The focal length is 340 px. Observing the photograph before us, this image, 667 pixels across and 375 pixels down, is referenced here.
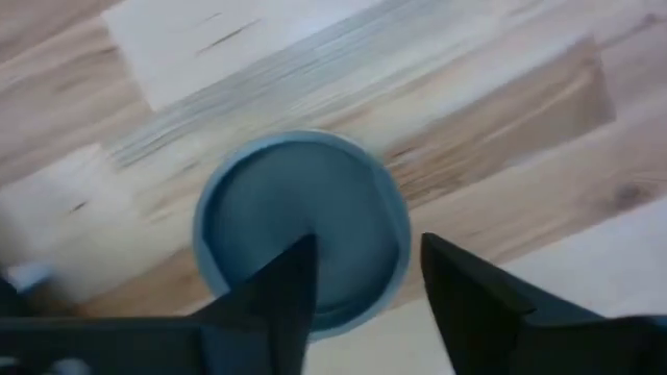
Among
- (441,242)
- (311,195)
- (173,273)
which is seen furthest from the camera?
(173,273)

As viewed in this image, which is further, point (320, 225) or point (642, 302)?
point (642, 302)

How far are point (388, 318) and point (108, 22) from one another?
0.182 meters

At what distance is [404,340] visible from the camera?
0.563ft

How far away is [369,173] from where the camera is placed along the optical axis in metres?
0.140

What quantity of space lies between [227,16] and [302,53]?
0.034 meters

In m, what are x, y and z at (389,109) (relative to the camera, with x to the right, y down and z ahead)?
(0.023, -0.035, 0.147)

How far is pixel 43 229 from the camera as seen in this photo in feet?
0.513

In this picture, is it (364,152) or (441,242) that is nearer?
(441,242)

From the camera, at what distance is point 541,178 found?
155 millimetres

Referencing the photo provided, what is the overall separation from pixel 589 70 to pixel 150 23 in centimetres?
18.7

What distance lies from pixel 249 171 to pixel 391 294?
0.266 ft

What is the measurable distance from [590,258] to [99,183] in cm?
23.5

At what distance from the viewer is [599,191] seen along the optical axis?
6.16 inches

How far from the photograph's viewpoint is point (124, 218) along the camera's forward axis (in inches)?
6.13

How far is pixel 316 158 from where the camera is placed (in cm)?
13.9

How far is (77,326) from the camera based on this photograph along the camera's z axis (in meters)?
0.035

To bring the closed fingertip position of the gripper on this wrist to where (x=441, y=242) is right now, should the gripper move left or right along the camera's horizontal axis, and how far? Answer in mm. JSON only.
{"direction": "right", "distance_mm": 20}

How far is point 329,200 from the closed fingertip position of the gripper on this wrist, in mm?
38

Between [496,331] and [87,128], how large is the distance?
17.1 cm

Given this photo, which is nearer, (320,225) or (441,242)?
(441,242)

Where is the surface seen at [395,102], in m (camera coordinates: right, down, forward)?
(0.025, -0.038, 0.146)

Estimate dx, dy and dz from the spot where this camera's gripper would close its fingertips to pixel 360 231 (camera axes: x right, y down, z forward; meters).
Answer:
(0.000, -0.002, 0.034)

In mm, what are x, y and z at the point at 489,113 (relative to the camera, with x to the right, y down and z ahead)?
(67, -34, 148)

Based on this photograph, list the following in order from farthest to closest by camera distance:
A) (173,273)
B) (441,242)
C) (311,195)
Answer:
(173,273) > (311,195) > (441,242)

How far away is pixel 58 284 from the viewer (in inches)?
6.40

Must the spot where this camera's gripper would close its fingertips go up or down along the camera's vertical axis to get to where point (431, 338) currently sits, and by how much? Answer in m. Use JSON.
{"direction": "down", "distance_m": 0.056}
